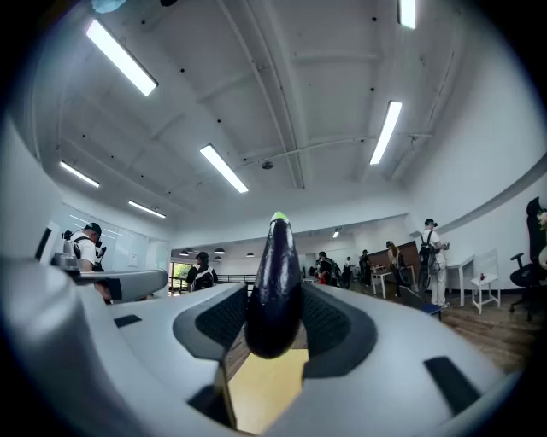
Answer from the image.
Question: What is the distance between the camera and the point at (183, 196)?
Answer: 4.14m

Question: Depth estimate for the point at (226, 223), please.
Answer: 4.18m

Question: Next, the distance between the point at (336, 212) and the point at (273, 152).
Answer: 2.23m

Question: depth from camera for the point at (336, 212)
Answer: 3.31m

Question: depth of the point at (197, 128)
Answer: 2.01m

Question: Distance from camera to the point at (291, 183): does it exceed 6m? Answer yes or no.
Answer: no

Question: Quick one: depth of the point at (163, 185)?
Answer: 3.39m

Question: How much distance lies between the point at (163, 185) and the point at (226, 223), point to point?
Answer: 2.50m

